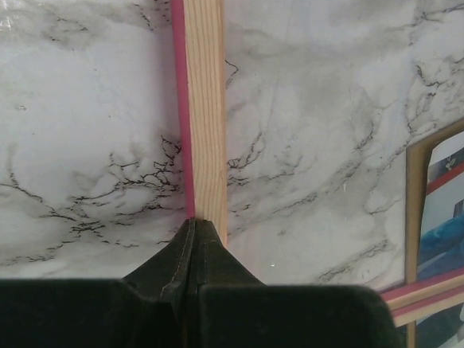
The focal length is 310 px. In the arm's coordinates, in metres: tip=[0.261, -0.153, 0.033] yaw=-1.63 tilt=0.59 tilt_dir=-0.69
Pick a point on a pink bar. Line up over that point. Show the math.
Pink bar: at (189, 197)
Spot straight below the gripper: (186, 210)
Offset right in the image ≈ 0.000 m
Offset up in the image ≈ 0.009 m
Image right, in the arm's axes = (cos(yaw), sin(yaw)) = (cos(-1.63), sin(-1.63)) = (-0.059, -0.998)
Image up, in the arm's axes = (-sin(yaw), cos(yaw)) = (0.998, -0.059)
Move = offset right · image right + offset up · image up = 0.000 · (-0.059, -0.998) + 0.009 · (0.998, -0.059) = (0.009, -0.001) m
New position = tip + move = (0.261, -0.153) + (0.009, -0.001) = (0.270, -0.154) m
Distance to move = √(0.009² + (-0.001)²) = 0.009 m
Already lined up (within 0.02 m)? 0.009 < 0.02, so yes
